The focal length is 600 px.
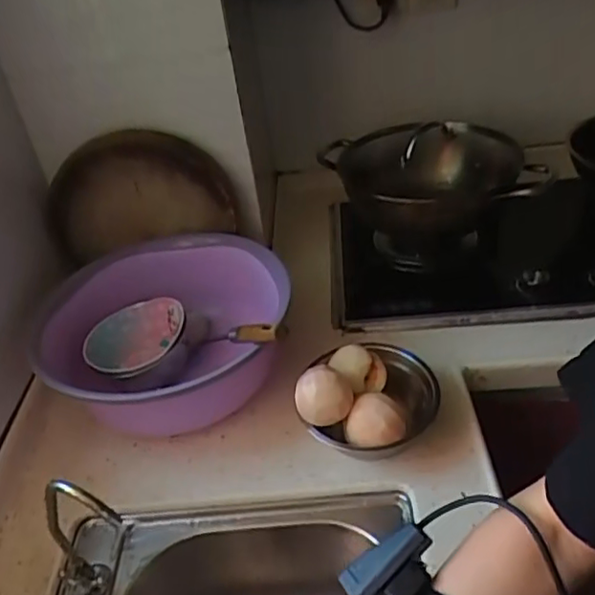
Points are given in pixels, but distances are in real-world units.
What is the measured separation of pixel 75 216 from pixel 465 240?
1.983ft

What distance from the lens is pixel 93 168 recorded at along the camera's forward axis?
836 millimetres

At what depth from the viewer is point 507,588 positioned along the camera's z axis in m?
0.400

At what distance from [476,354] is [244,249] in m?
0.356

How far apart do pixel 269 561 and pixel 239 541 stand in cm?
6.0

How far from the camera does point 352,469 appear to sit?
70.9 cm

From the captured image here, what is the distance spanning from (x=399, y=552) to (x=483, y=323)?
50.8 cm

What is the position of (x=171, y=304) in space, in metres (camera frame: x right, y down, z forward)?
(-0.176, 0.010, 0.841)

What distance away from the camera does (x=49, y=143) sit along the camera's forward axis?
1.061 m

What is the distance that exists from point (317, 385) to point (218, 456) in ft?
0.562

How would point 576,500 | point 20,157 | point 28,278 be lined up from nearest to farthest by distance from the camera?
point 576,500 → point 20,157 → point 28,278

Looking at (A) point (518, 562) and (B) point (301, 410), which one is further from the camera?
(B) point (301, 410)

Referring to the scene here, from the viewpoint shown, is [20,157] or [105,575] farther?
[20,157]

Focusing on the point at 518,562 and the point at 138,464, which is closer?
the point at 518,562

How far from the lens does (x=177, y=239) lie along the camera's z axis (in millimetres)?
905

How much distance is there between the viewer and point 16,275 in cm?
97.1

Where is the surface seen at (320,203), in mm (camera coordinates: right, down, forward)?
(45, -182, 1157)

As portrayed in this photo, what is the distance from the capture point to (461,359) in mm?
827

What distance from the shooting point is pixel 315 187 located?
3.664 ft

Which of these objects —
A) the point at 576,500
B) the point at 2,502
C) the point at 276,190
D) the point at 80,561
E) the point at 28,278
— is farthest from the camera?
the point at 276,190

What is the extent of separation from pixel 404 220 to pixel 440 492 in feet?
1.305

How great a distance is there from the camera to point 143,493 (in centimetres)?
70.5

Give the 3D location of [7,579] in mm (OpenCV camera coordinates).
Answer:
(-312, 303, 645)
